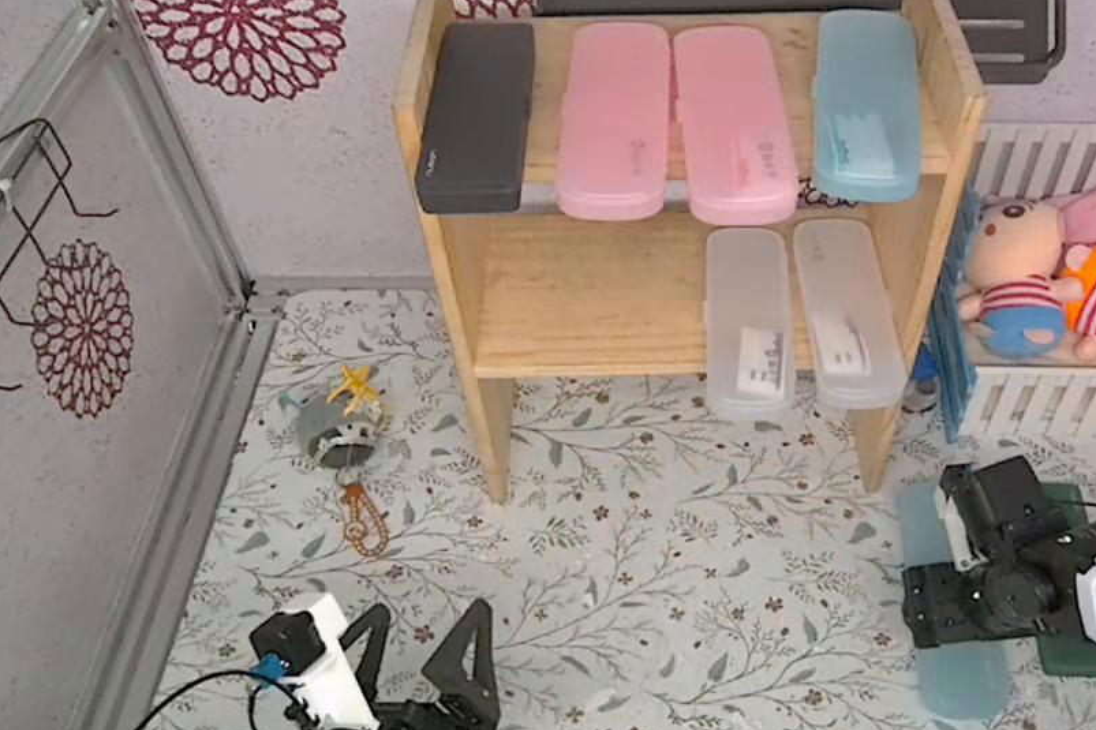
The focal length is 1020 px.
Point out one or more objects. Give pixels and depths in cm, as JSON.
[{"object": "pink plush doll", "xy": [1021, 250], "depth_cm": 106.4}, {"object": "small toy with yellow star", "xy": [347, 429], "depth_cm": 102.7}]
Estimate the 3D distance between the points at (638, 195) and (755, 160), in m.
0.085
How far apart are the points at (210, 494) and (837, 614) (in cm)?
66.1
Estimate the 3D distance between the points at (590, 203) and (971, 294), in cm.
57.9
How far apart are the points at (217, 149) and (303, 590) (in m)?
0.508
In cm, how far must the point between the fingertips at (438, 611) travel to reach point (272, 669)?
14.6
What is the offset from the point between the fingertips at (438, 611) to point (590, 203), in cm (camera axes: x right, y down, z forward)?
11.2, -28.5, -4.5
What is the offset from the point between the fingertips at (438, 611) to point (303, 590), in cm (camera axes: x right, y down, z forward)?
-18.8, 3.7, 25.2
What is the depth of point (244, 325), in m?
1.239
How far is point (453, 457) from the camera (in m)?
1.081
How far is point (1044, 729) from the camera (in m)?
0.894
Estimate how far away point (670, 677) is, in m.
0.929
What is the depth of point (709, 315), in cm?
90.3
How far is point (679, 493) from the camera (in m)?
1.058
